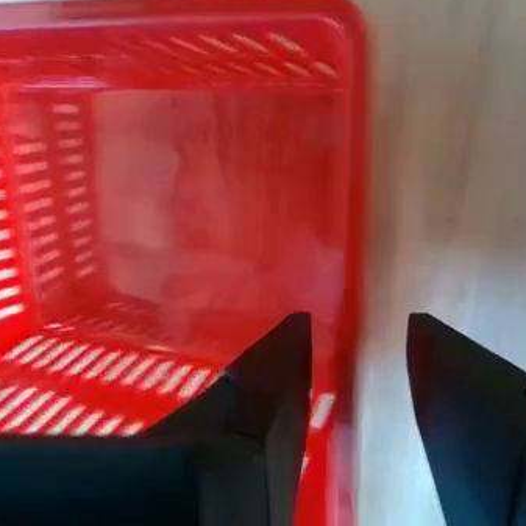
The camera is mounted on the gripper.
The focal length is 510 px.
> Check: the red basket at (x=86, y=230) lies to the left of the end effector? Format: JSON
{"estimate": true}
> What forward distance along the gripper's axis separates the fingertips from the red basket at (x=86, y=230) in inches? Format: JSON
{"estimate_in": 2.6}
